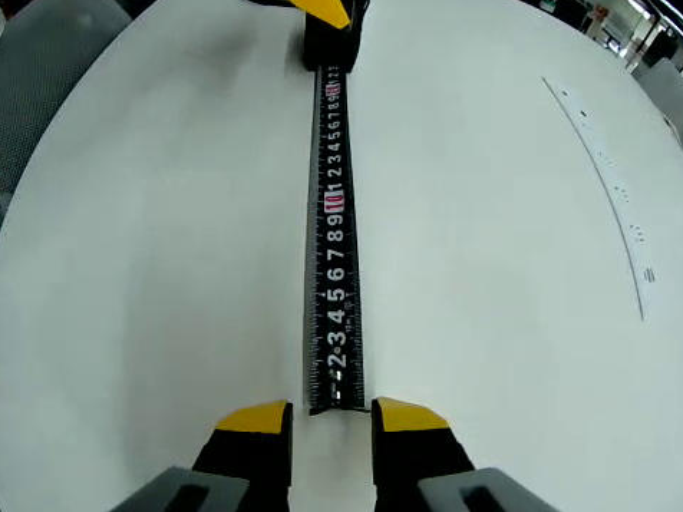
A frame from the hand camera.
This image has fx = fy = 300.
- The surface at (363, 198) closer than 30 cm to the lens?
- yes
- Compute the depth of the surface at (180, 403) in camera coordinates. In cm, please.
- approx. 12.2 cm
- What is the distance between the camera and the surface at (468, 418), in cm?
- approx. 13.1 cm
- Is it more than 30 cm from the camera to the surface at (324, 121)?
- no
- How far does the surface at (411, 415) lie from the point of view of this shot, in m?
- approx. 0.088 m
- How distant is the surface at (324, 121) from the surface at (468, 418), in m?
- approx. 0.194 m
